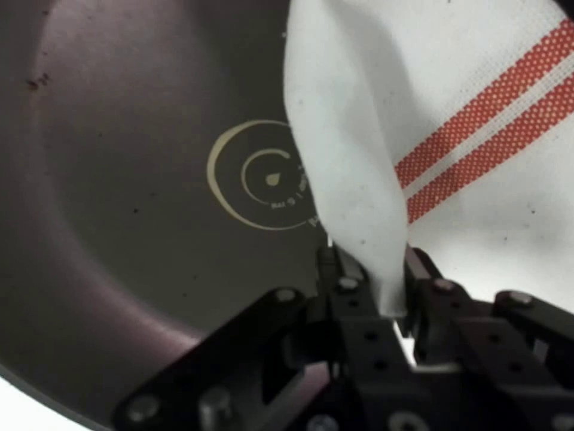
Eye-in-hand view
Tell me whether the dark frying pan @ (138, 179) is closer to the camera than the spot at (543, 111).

no

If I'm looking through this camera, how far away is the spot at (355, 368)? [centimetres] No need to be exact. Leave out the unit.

9

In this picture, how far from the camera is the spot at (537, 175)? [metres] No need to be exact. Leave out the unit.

0.16

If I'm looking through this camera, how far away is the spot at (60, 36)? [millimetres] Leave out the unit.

175

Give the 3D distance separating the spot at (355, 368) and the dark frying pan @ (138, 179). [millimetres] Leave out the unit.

159

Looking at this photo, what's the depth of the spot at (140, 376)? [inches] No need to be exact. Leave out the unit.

10

